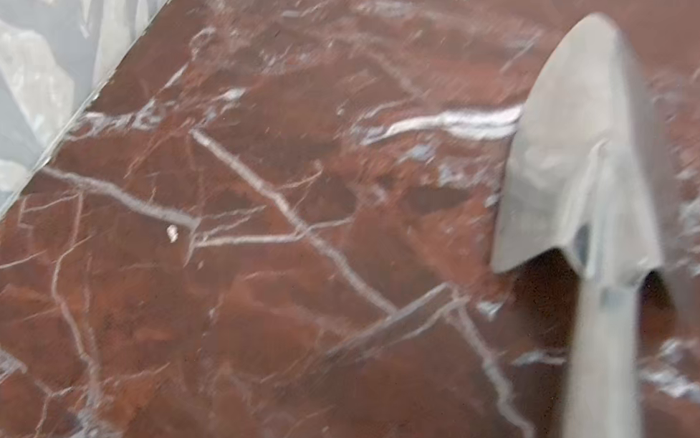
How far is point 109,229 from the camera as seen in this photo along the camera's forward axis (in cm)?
22.1

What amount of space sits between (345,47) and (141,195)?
14.3 cm

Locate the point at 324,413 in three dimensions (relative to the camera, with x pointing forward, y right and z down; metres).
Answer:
(0.180, -0.011, 0.066)

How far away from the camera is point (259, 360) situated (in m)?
0.19

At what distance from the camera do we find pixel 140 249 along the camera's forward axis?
0.707 ft

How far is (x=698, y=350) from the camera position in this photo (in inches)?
7.70

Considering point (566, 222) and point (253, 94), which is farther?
point (253, 94)

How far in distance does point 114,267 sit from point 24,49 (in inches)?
7.18

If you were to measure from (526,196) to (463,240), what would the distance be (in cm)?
2.9

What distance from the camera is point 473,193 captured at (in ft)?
0.76

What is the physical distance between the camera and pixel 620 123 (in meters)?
0.22

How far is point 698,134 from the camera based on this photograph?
0.810 feet

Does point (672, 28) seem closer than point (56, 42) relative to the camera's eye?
Yes

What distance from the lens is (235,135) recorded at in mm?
253

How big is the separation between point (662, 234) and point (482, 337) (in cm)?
6.8

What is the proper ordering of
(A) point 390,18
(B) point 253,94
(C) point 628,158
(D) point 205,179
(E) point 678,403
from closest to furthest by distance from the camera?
(E) point 678,403, (C) point 628,158, (D) point 205,179, (B) point 253,94, (A) point 390,18

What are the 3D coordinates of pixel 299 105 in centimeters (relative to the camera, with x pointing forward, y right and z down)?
(26.3, -3.0, -5.8)

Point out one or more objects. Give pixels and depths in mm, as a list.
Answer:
- metal trowel (596, 224): 192 mm
